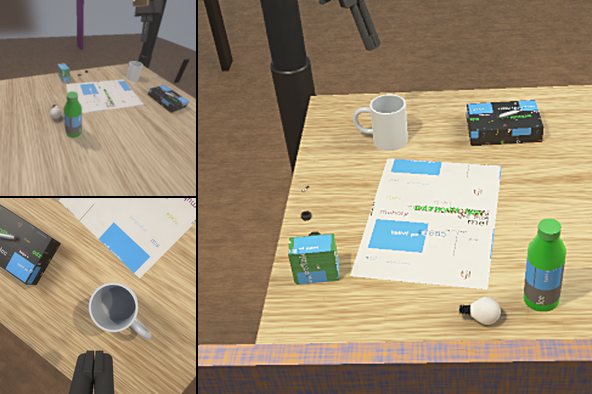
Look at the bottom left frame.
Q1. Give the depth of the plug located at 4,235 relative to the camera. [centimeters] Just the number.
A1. 31.9

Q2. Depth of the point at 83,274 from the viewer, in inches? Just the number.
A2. 13.3

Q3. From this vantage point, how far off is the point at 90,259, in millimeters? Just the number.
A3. 334

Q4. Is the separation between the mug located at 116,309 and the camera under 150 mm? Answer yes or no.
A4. No.

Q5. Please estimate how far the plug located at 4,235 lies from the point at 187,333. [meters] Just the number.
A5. 0.351

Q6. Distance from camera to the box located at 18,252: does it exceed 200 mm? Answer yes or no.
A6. Yes.

